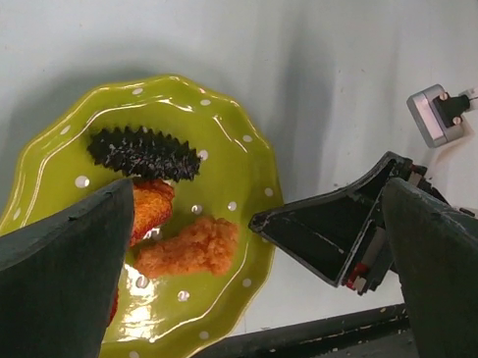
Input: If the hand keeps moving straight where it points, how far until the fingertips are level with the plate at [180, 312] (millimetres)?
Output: 14
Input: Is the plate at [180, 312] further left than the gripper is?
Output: yes
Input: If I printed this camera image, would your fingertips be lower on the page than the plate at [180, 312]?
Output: no
